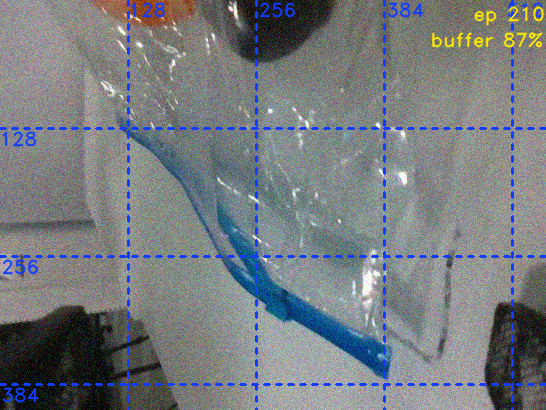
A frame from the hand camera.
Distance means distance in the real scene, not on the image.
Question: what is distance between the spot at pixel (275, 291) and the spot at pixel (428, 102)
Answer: 8.2 centimetres

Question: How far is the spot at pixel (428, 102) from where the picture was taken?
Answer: 15.9 centimetres

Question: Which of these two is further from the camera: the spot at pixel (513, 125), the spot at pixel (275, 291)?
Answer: the spot at pixel (275, 291)

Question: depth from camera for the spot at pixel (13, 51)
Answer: 78.7 centimetres

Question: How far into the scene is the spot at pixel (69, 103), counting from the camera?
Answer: 85.2 centimetres

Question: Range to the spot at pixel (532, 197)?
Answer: 12.9 centimetres

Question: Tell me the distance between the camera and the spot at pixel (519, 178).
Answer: 13.2 centimetres

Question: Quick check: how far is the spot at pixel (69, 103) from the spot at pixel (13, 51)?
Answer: 10.8 centimetres

